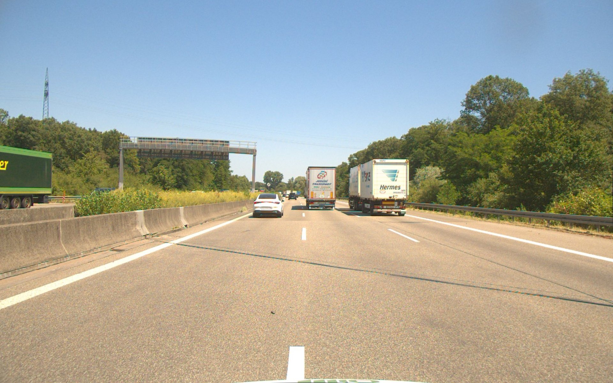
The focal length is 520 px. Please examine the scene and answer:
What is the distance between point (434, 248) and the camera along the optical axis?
47.0ft

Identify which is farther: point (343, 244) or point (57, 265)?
point (343, 244)

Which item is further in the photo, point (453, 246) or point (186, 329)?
point (453, 246)

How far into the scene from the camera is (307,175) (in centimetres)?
4676

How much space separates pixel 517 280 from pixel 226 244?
840cm

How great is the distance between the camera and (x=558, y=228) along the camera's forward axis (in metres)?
22.7

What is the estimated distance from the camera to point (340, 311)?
6.60 meters

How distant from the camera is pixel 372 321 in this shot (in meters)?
6.14

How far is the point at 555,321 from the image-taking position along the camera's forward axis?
614cm

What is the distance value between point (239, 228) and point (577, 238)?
12.7 metres

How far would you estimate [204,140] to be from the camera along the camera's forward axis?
75939 mm

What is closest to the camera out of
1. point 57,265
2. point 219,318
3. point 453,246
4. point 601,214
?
point 219,318

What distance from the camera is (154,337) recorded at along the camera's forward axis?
213 inches

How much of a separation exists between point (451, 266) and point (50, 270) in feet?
26.0

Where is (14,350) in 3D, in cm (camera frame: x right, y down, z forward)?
(-280, 146, 486)

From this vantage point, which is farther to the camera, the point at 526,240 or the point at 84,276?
the point at 526,240

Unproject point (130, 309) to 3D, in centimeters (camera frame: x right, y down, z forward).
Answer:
(-234, 149, 664)

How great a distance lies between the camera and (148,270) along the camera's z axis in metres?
9.96

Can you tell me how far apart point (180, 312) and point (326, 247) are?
8011 millimetres

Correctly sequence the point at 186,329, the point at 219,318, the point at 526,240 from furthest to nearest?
the point at 526,240, the point at 219,318, the point at 186,329

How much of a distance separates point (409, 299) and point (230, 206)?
3150cm

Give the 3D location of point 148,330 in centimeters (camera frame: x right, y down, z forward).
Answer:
(-178, 148, 563)

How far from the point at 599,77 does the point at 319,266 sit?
253 ft
